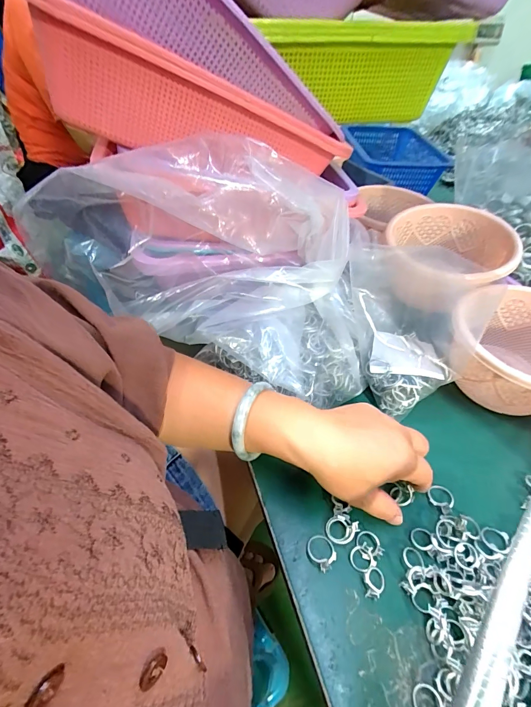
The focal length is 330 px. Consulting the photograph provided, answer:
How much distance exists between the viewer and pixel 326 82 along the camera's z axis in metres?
0.354

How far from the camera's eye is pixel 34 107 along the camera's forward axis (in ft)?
2.650

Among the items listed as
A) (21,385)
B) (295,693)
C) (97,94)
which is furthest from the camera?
(295,693)

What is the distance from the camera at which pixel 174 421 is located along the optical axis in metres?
0.282

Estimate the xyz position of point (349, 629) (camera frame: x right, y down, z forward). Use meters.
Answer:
(0.060, 0.199, 0.238)

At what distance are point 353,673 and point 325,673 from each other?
0.019 metres

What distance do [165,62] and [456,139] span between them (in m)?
0.972

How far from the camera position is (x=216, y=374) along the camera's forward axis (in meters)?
0.300

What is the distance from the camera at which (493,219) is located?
0.407 m

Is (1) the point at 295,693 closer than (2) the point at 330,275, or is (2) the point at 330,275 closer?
(2) the point at 330,275

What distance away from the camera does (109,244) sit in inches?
12.02

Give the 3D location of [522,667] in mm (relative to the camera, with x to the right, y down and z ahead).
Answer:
(169, 207, 218)

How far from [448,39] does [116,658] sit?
501 mm

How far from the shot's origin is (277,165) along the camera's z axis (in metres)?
0.291

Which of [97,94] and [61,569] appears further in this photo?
[97,94]

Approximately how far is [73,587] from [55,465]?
0.167 ft

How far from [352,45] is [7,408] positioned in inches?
15.14

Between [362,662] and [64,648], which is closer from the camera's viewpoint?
[64,648]

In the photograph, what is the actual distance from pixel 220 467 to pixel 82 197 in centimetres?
34.9

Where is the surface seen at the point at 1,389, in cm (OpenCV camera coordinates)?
(-11.6, 1.6, 14.5)

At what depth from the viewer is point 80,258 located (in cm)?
31.1

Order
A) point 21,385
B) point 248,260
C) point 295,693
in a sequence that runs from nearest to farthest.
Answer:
1. point 21,385
2. point 248,260
3. point 295,693

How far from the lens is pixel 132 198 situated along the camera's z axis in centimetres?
28.3
